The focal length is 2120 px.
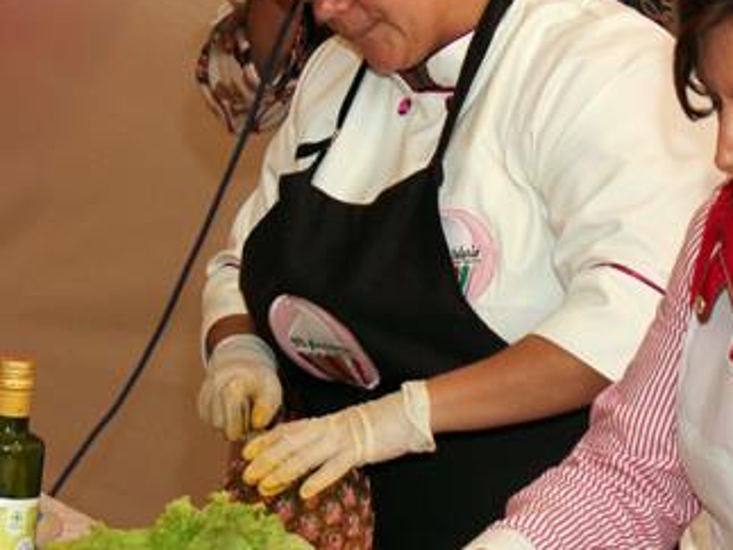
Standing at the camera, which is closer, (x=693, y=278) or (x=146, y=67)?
(x=693, y=278)

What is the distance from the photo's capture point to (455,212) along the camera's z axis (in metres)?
2.67

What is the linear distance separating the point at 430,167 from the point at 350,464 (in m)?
0.42

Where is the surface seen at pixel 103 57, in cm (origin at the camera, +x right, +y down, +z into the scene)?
(-61, -51, 507)

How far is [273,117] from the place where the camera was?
3.33 m

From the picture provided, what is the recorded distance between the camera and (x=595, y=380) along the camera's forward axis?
2555 mm

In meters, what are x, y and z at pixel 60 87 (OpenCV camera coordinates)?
(-0.73, -0.45, 5.20)

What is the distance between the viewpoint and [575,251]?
2579mm

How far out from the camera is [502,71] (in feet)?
8.75

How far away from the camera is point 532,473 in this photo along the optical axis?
8.88 ft

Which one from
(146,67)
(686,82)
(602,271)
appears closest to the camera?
(686,82)

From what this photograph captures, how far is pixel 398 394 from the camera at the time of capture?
2.57m

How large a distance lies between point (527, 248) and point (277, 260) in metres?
0.35

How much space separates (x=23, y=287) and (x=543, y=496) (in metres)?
3.15

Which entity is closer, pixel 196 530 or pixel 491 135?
pixel 196 530

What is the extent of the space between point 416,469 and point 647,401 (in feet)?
1.65

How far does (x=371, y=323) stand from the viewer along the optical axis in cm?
271

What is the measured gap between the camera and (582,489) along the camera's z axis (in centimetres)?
231

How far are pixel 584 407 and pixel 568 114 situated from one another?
1.20ft

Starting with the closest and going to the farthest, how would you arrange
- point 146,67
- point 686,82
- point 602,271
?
1. point 686,82
2. point 602,271
3. point 146,67

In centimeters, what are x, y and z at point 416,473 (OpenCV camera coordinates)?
(6, 26, 273)

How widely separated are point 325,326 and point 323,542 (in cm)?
37

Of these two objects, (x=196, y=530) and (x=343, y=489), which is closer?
(x=196, y=530)
